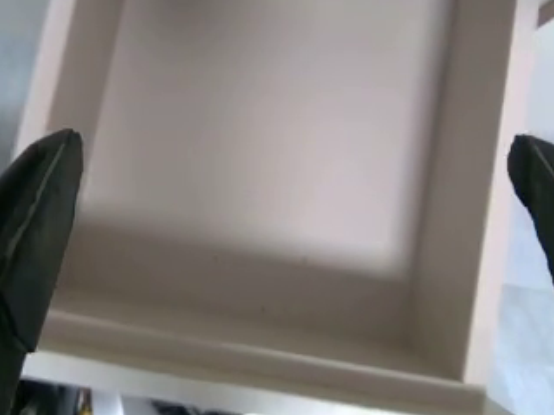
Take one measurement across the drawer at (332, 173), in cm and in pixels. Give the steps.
True size ≈ 35.4 cm
Edge pixels: (23, 119), (507, 204)
Size in the image = sqrt((507 - 23)^2 + (204 - 119)^2) = 491 px
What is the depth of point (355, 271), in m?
0.540
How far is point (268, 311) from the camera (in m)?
0.533
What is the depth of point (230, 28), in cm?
54.5
